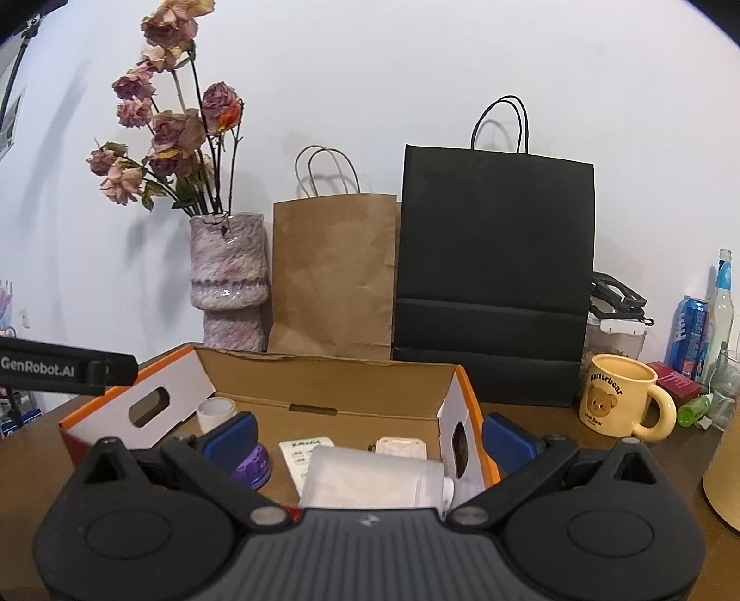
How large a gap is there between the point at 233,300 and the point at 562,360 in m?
0.461

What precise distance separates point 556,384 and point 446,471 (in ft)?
0.714

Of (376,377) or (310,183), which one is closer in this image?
(376,377)

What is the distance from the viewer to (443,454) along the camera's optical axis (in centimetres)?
30.3

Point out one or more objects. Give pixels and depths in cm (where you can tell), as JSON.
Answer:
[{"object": "translucent plastic container", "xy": [370, 479], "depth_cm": 18.6}, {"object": "small cream case", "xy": [400, 447]}, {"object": "white card", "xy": [305, 456]}, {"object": "yellow bear mug", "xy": [620, 400], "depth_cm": 30.8}, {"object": "orange-edged cardboard box", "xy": [190, 384], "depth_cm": 36.2}, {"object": "bottle", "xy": [722, 296]}]

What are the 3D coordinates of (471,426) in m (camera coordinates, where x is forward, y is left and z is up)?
(0.253, -0.077, -0.071)

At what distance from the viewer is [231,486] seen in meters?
0.064

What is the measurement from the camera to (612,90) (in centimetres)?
35.5

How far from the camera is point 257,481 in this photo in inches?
10.06

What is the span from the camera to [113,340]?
0.732m

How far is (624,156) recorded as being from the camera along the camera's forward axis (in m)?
0.387

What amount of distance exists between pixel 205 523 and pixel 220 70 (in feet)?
2.491

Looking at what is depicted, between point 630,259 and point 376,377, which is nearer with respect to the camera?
point 376,377

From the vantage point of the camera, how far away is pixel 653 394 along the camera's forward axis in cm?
28.6

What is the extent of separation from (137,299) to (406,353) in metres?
0.652

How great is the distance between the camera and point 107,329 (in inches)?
28.70

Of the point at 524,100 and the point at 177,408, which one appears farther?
the point at 524,100

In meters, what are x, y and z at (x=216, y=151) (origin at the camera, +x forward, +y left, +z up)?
(0.400, 0.218, 0.257)
